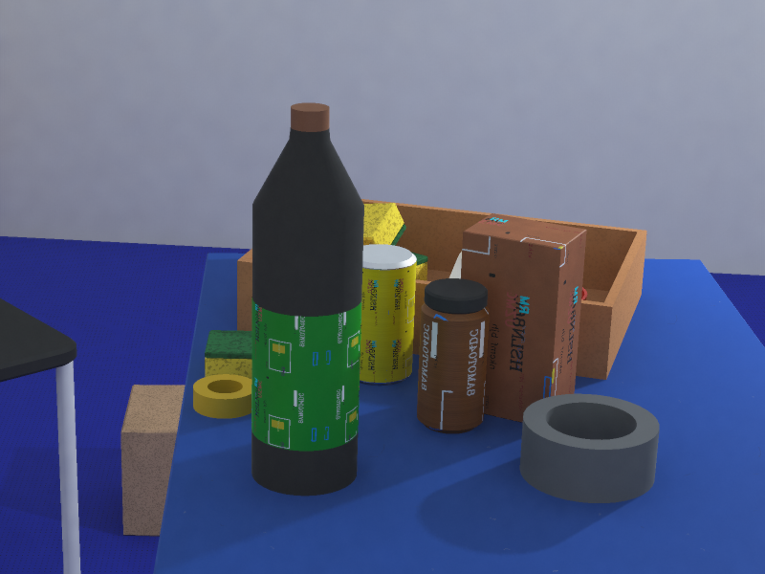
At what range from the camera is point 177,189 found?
451.1cm

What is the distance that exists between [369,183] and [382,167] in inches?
2.21

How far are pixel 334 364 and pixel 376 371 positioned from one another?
24.5 centimetres

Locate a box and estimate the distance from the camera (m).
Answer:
(527, 307), 1.423 m

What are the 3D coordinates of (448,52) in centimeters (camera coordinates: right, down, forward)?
(17.8, -62.9, 432.9)

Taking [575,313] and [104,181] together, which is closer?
[575,313]

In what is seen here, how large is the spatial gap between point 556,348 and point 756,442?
19.8cm

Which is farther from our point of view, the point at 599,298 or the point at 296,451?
the point at 599,298

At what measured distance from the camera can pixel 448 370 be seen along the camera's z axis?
1405mm

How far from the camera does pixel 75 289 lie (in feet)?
13.755

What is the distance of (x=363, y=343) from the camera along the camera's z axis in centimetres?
151.4

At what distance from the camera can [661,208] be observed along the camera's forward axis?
4.429 m

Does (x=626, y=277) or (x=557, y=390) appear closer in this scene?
(x=557, y=390)

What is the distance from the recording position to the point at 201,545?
1.226 metres

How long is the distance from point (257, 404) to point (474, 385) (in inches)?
8.39

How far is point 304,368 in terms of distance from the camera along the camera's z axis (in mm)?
1272

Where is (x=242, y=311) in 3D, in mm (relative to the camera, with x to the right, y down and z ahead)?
(-143, 25, 1647)

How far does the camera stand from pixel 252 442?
1.328m
